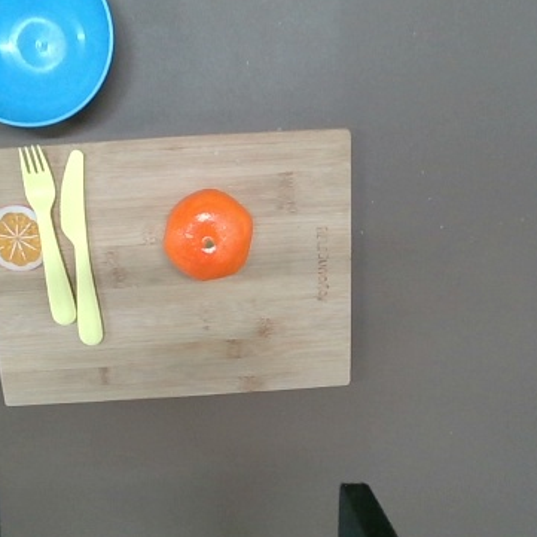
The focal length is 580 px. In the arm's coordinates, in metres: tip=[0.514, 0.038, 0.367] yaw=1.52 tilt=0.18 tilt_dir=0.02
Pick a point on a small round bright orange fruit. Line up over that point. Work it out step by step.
Small round bright orange fruit: at (207, 241)
Spot straight below the gripper: (188, 253)
Offset right in the picture ≈ 0.016 m
Offset up in the picture ≈ 0.009 m
Picture right, in the arm's axes = (cos(yaw), sin(yaw)) = (cos(1.52), sin(1.52)) = (0.051, 0.999)
Picture up, in the arm's axes = (-sin(yaw), cos(yaw)) = (-0.999, 0.051)
Move = offset right * picture right + offset up * picture up = 0.016 * (0.051, 0.999) + 0.009 * (-0.999, 0.051) = (-0.008, 0.016) m
New position = tip + move = (0.514, 0.038) + (-0.008, 0.016) = (0.506, 0.054) m
Length of the move = sqrt((-0.008)^2 + 0.016^2) = 0.018 m
Lined up before the move (within 0.02 m)? 0.018 < 0.02, so yes
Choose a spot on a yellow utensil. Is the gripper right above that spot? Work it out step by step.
Yellow utensil: at (39, 179)
Spot straight below the gripper: (188, 253)
Offset right in the picture ≈ -0.126 m
Offset up in the picture ≈ 0.057 m
Picture right, in the arm's axes = (cos(yaw), sin(yaw)) = (cos(1.52), sin(1.52)) = (0.051, 0.999)
Picture up, in the arm's axes = (-sin(yaw), cos(yaw)) = (-0.999, 0.051)
Move = offset right * picture right + offset up * picture up = -0.126 * (0.051, 0.999) + 0.057 * (-0.999, 0.051) = (-0.063, -0.123) m
New position = tip + move = (0.514, 0.038) + (-0.063, -0.123) = (0.451, -0.085) m
Length of the move = sqrt((-0.063)^2 + (-0.123)^2) = 0.138 m
Lined up (within 0.02 m)? 0.138 >= 0.02, so no
